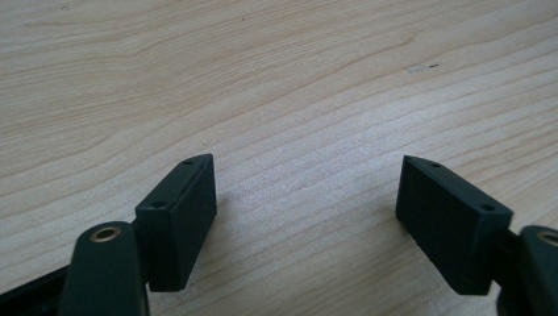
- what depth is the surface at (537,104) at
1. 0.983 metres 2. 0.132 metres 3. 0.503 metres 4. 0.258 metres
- 2. 0.132 metres
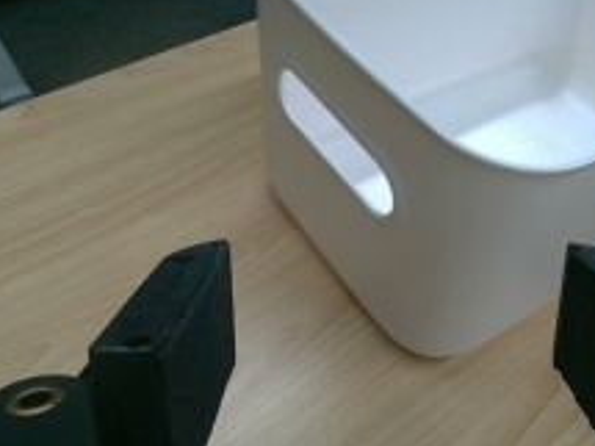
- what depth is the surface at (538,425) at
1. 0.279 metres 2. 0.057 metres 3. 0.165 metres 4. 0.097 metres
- 1. 0.279 metres
